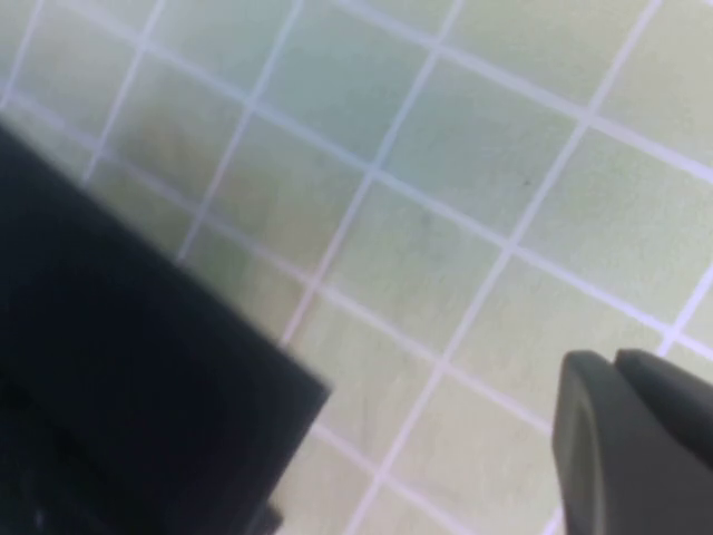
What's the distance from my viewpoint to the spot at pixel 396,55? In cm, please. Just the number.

21.1

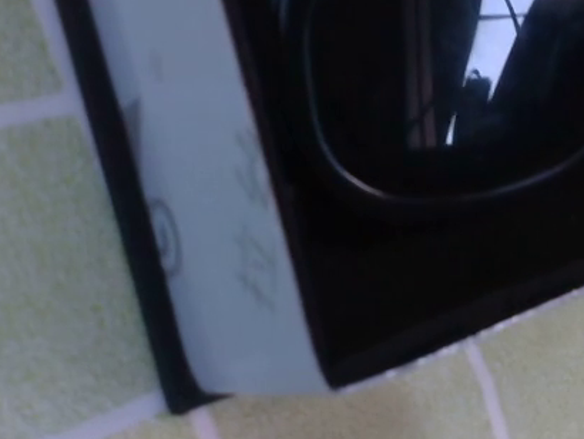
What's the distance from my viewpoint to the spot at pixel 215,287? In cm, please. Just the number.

11.4

